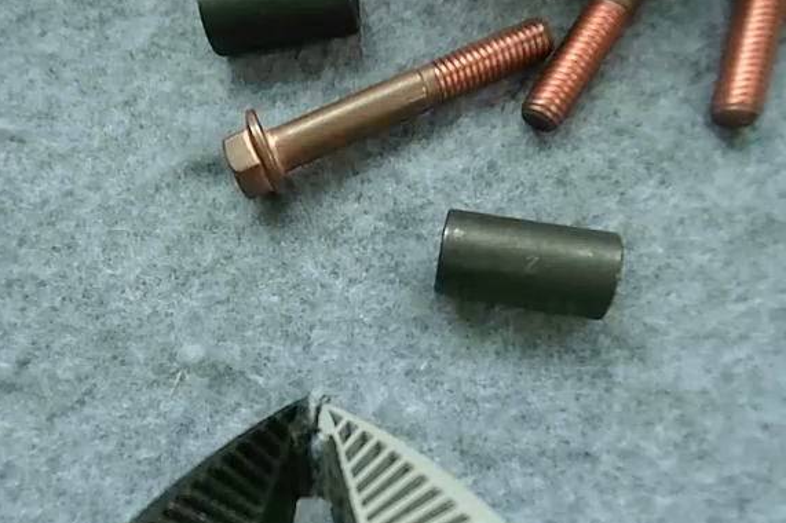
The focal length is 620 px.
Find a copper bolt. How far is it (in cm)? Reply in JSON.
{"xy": [260, 157], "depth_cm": 13.3}
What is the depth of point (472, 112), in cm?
14.1
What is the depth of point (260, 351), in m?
0.14
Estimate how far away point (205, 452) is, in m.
0.14
